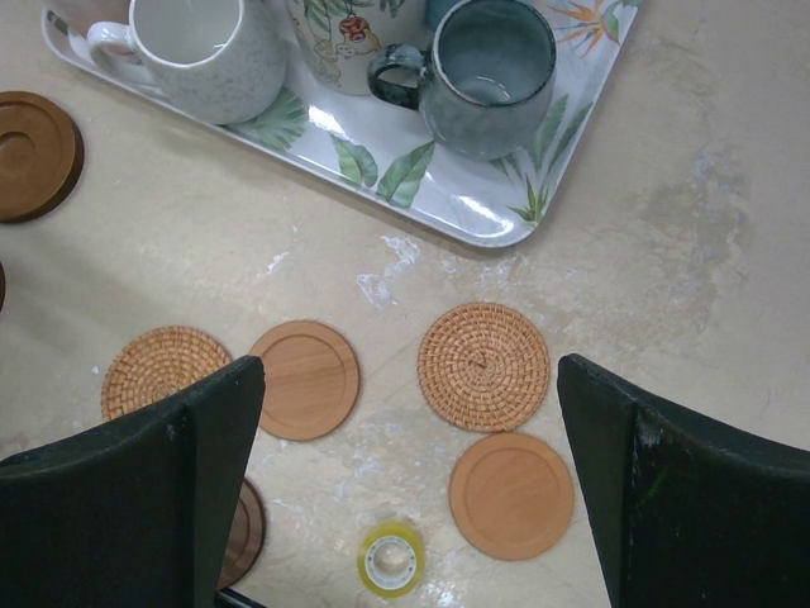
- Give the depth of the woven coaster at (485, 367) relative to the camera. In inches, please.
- Approximately 15 in
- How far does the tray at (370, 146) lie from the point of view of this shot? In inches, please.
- Approximately 16 in
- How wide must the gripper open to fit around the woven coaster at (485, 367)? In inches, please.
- Approximately 4 in
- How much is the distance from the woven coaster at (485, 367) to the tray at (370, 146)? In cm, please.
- Approximately 20 cm
